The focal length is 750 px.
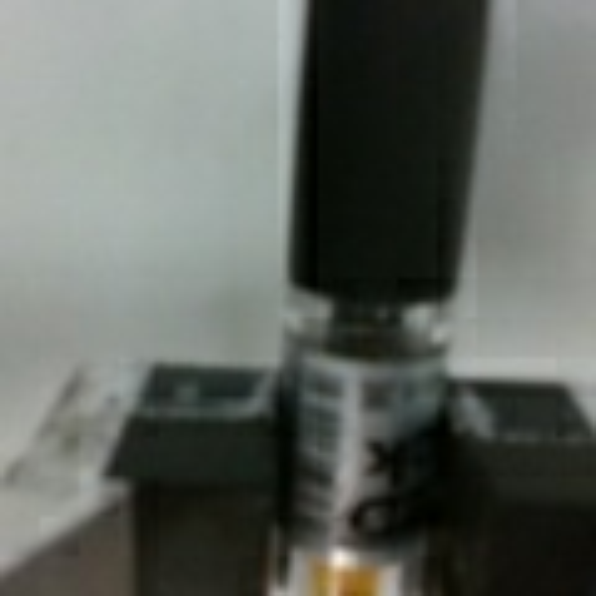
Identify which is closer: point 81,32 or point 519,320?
point 81,32

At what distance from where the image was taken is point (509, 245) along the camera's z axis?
0.583 ft

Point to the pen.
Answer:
(379,250)

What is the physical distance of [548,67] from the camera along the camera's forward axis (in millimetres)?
169

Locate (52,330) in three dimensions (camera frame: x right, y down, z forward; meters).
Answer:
(-0.058, 0.002, 0.163)

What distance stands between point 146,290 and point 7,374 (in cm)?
3.4

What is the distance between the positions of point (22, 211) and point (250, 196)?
0.05 m

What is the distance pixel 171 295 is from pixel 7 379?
0.04 meters

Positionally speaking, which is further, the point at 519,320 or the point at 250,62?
the point at 519,320

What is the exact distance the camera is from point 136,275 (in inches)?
6.47

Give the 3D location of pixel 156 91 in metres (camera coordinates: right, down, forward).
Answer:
(-0.035, -0.048, 0.159)

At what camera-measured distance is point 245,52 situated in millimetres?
160

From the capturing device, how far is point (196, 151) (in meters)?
0.16

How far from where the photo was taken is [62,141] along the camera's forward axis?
0.517 feet

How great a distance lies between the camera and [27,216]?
0.522 ft

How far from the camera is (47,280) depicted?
0.16m

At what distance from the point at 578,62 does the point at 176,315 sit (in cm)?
10.5
